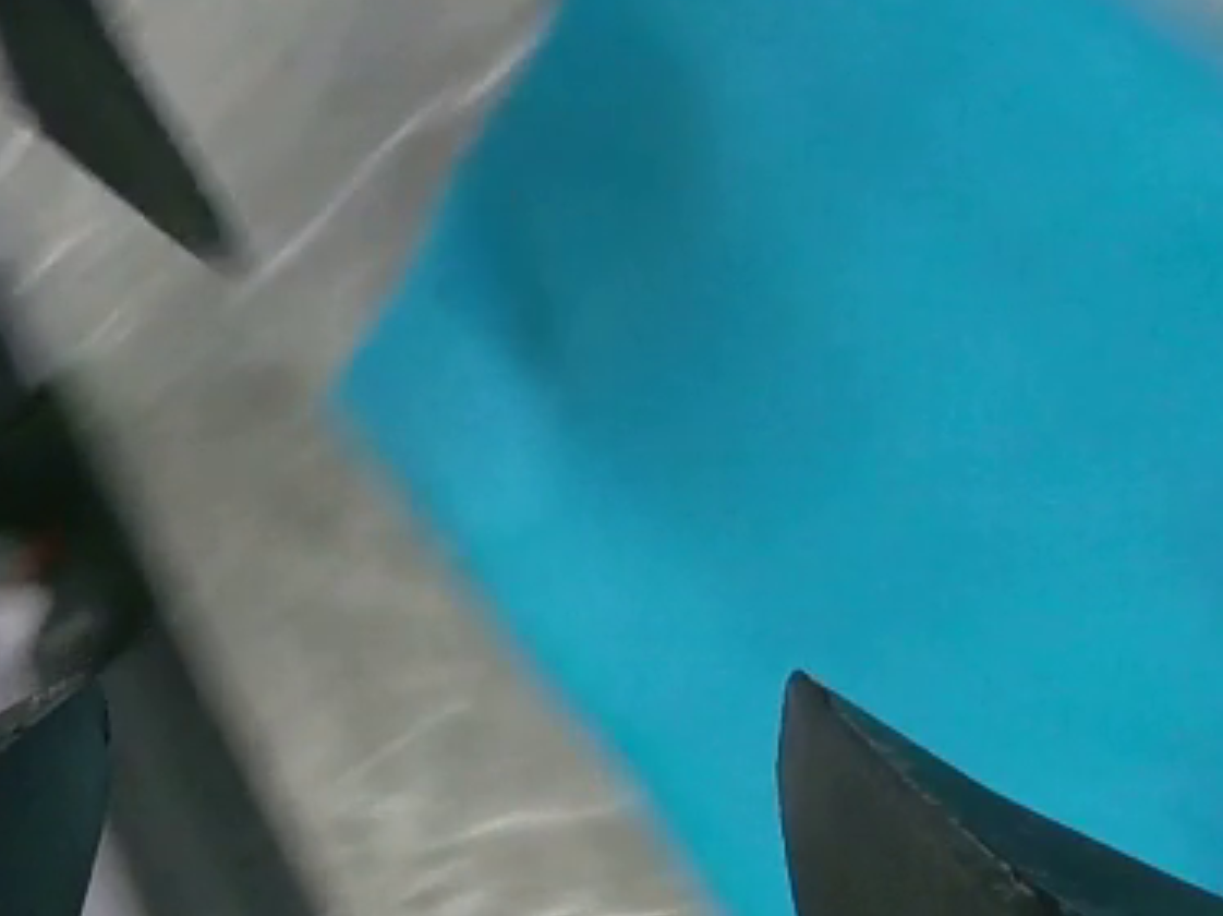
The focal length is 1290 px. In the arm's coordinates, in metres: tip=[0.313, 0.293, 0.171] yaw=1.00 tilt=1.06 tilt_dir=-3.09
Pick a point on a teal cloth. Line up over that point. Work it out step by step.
Teal cloth: pixel (874, 325)
Spot straight below the gripper: (1017, 598)
Offset right in the picture ≈ -0.032 m
Offset up in the picture ≈ 0.055 m
Picture right, in the arm's axes = (cos(yaw), sin(yaw)) = (cos(1.00), sin(1.00)) = (0.540, 0.841)
Picture up, in the arm's axes = (-sin(yaw), cos(yaw)) = (-0.841, 0.540)
Move = offset right × picture right + offset up × picture up = -0.032 × (0.540, 0.841) + 0.055 × (-0.841, 0.540) = (-0.064, 0.003) m
New position = tip + move = (0.313, 0.293) + (-0.064, 0.003) = (0.249, 0.296) m
Length of the move = √((-0.064)² + 0.003²) = 0.064 m
Already lined up (within 0.02 m)? 0.064 ≥ 0.02, so no
